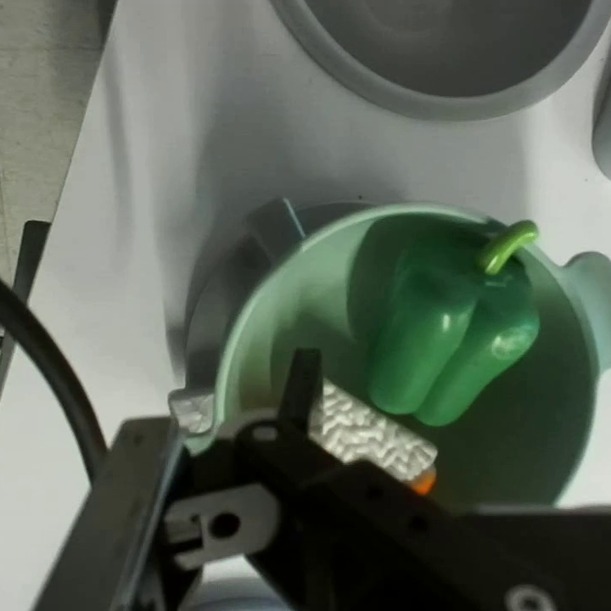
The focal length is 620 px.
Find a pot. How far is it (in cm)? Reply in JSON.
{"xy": [534, 450], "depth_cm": 19.7}
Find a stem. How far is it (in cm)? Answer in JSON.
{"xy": [507, 247], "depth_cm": 17.2}
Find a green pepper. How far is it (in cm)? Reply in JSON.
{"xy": [448, 335], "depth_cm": 17.2}
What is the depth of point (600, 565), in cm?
8.5
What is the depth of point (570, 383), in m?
0.190
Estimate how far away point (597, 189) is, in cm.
27.3
